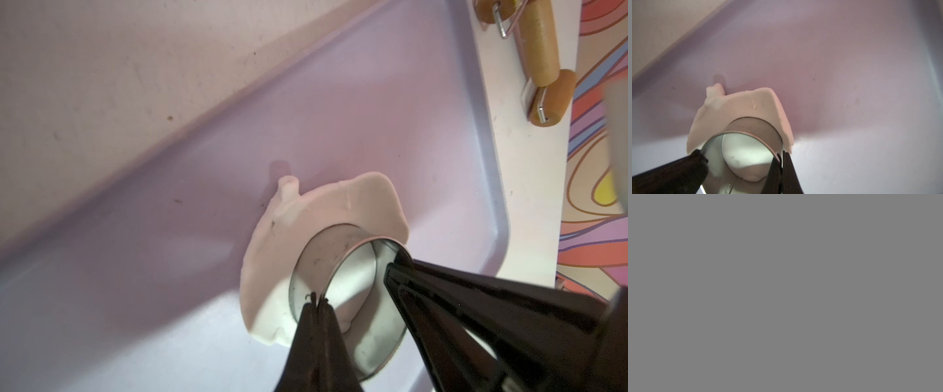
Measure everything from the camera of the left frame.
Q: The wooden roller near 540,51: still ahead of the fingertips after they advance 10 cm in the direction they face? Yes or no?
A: yes
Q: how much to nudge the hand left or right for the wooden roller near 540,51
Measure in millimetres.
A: Around 215 mm right.
